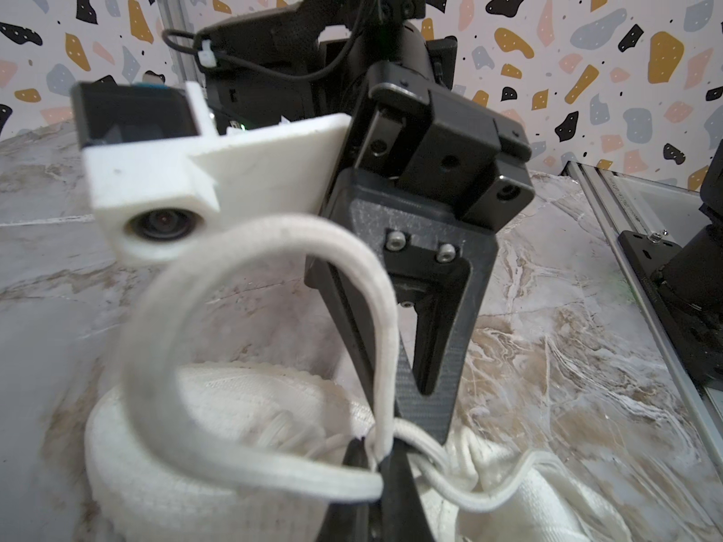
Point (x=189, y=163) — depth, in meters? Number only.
0.092

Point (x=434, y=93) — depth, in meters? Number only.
0.093

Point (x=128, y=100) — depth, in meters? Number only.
0.090

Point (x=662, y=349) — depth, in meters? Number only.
0.250

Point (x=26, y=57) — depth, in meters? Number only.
0.416

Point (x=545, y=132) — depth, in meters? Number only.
0.516

